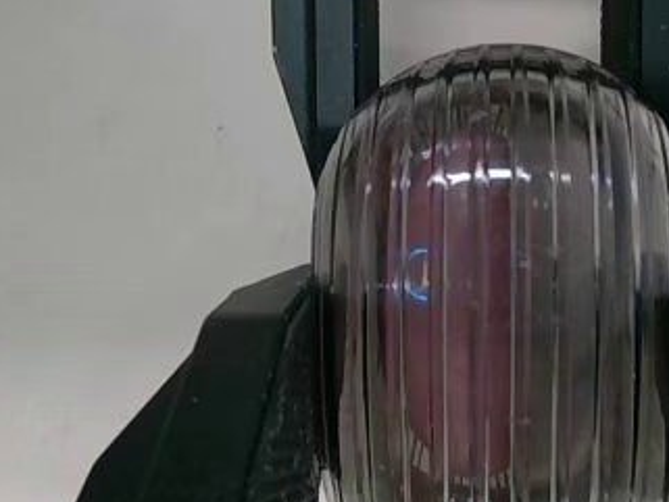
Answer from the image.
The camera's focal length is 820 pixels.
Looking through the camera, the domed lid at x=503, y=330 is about 8 cm away.
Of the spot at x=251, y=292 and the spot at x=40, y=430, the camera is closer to the spot at x=251, y=292.
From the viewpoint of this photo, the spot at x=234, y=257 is 17 cm away.
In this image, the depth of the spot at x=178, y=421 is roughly 7 cm.
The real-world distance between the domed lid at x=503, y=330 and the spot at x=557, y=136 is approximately 2 cm.
